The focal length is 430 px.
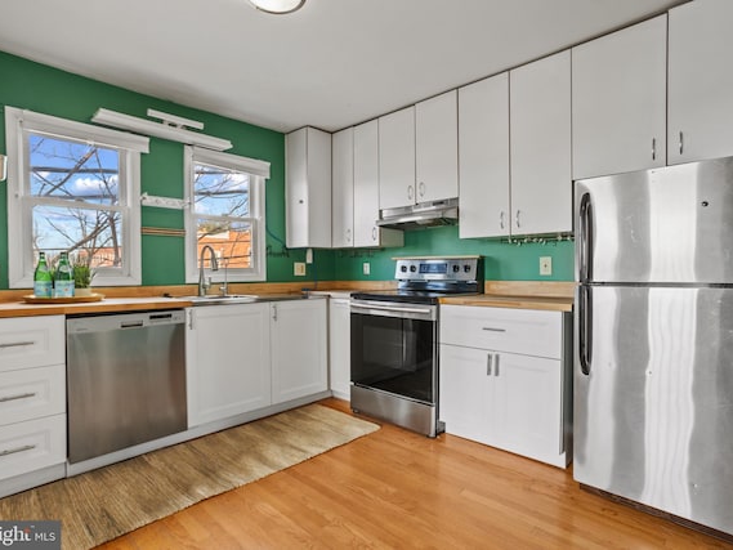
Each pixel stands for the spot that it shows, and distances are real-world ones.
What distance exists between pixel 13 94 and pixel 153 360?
5.87ft

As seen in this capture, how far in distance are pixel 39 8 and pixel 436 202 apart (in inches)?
98.0

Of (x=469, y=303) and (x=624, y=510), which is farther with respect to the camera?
(x=469, y=303)

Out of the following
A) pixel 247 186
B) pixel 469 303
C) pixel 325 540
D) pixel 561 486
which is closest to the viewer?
pixel 325 540

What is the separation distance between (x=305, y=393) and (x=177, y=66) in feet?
8.23

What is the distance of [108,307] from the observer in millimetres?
2422

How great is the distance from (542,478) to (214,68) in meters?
3.12

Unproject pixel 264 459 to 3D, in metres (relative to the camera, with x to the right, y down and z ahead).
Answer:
(-0.59, 1.08, 2.53)

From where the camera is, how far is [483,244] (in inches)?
127

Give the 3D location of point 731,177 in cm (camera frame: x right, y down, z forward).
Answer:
(144, -39, 162)

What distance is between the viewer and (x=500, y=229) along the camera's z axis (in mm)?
2818

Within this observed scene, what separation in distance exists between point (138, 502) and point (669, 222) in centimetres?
274

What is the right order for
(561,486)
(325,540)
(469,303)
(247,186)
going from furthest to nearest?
(247,186), (469,303), (561,486), (325,540)

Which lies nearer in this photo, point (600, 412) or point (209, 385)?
point (600, 412)

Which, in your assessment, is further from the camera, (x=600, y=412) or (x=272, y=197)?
(x=272, y=197)

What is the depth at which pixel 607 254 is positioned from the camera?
195cm

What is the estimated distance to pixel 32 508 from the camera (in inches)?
80.9

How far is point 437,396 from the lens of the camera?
279cm

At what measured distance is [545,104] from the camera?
2.57 meters

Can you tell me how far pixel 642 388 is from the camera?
1.86m

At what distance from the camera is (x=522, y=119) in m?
2.68

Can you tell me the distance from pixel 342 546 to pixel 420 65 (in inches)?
106

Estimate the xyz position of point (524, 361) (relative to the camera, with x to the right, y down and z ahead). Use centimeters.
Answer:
(91, 49, 239)
